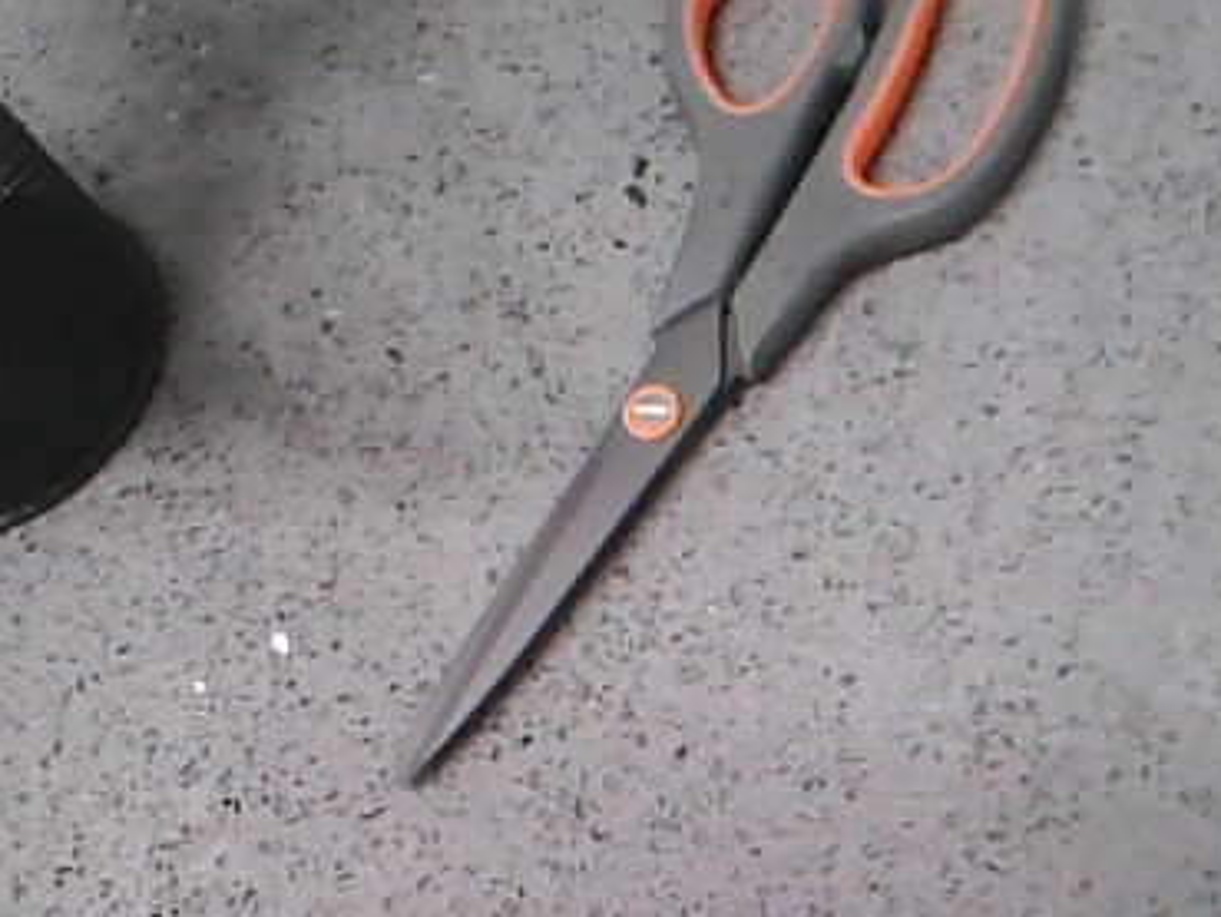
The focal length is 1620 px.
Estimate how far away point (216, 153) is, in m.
0.355
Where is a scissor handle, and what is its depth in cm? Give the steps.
Pixel: (842, 226)
Edge pixels: (841, 116), (995, 200)
Apparent size = √((995 - 841)² + (200 - 116)²) = 175 px
Physical size ≈ 3.3 cm
Depth = focal length · physical size / apparent size = 1620 · 3.3 / 175 = 30.5 cm
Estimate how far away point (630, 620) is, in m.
0.287
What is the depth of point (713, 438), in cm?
29.5
